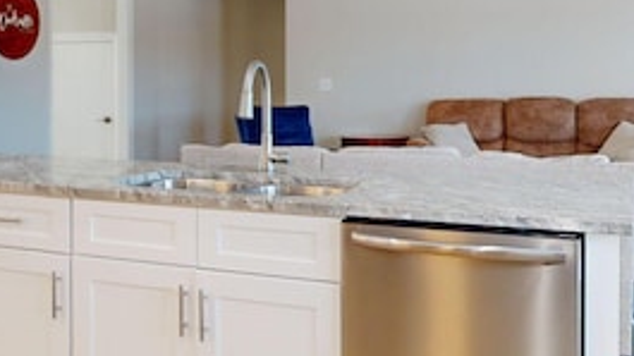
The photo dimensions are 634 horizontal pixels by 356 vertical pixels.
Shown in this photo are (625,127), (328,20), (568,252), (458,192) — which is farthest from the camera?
(328,20)

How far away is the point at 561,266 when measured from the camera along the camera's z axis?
1926mm

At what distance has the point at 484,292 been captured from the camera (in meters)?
1.98

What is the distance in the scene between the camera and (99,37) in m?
6.99

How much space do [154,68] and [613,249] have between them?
6086 millimetres

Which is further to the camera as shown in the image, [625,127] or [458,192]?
[625,127]

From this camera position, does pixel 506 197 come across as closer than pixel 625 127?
Yes

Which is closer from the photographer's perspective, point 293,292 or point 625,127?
point 293,292

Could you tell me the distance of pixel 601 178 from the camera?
350 cm

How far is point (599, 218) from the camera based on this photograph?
191 centimetres

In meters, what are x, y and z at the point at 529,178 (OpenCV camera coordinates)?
(0.95, -0.01, 3.59)

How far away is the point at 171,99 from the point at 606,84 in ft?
13.4

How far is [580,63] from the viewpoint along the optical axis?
696 cm

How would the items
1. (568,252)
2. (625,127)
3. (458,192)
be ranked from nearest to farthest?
(568,252) < (458,192) < (625,127)

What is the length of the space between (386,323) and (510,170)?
1825 mm

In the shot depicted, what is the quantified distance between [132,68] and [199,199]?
5.10 metres

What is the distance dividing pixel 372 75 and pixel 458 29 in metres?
0.92

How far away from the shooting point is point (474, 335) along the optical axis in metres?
2.00

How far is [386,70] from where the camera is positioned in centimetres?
748

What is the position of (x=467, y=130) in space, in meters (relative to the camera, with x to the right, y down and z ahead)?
(1.27, -0.43, 6.74)

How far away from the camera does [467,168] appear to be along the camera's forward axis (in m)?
3.71

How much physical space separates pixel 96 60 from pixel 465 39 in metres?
3.45

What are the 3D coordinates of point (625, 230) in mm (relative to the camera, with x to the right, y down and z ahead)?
(703, 111, 1873)
